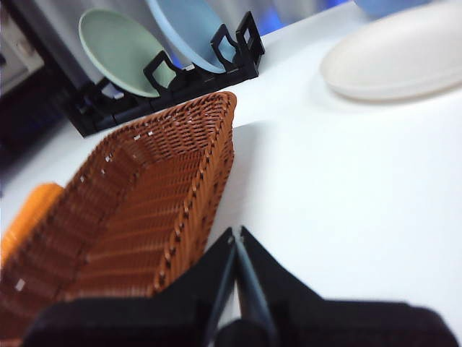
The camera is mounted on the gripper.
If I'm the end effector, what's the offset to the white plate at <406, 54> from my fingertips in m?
Right by 0.204 meters, up by 0.062 meters and forward by 0.314 meters
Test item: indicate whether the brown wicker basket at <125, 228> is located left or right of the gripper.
Left
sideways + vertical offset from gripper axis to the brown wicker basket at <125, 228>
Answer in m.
Left by 0.118 meters and down by 0.108 meters
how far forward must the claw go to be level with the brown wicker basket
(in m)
0.197 meters
